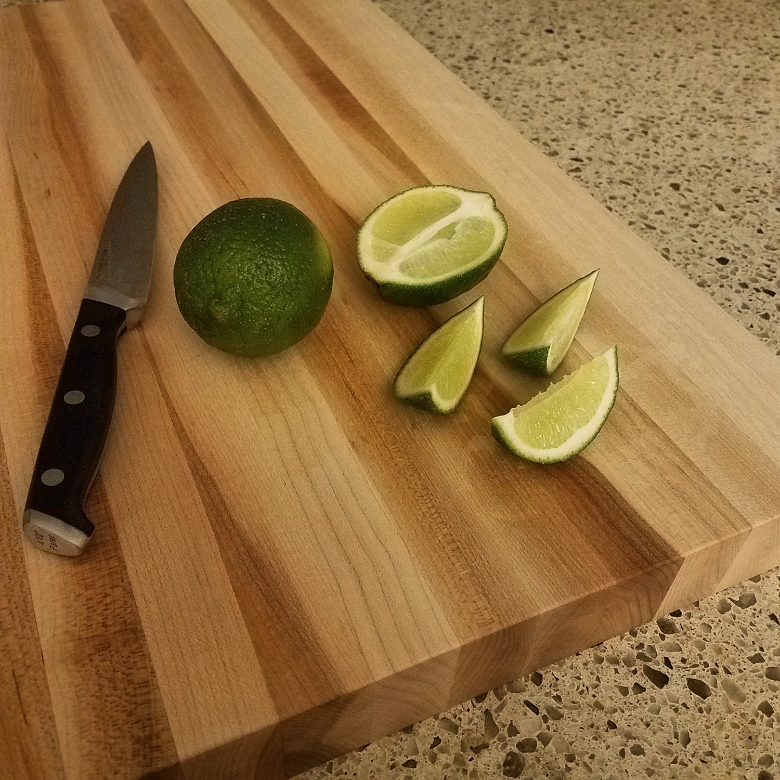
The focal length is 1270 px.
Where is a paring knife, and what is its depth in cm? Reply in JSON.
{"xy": [93, 364], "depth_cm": 47.2}
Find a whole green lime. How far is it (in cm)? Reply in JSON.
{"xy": [252, 277], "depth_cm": 45.7}
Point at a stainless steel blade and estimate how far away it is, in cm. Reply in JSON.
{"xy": [128, 239], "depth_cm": 53.4}
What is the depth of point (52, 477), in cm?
43.1
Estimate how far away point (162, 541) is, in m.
0.443
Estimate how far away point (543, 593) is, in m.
0.436
